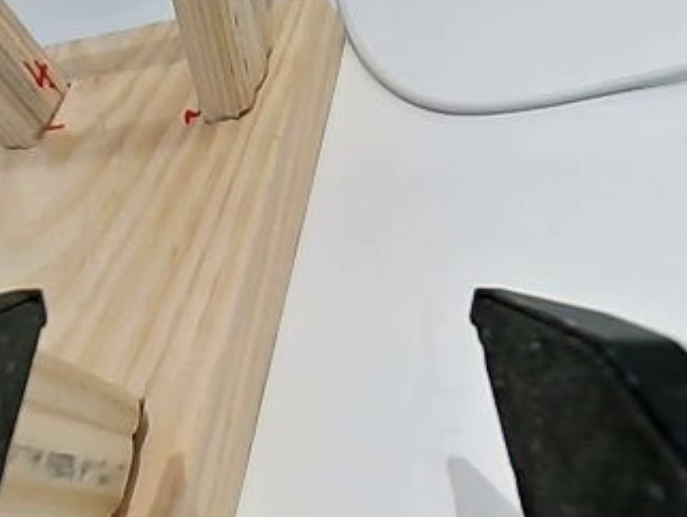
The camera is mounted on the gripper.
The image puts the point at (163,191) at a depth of 20.9 cm.
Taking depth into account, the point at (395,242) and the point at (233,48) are 8.1 cm apart.
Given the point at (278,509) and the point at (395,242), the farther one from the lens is the point at (395,242).
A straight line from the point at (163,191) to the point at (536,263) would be 11.6 cm long.
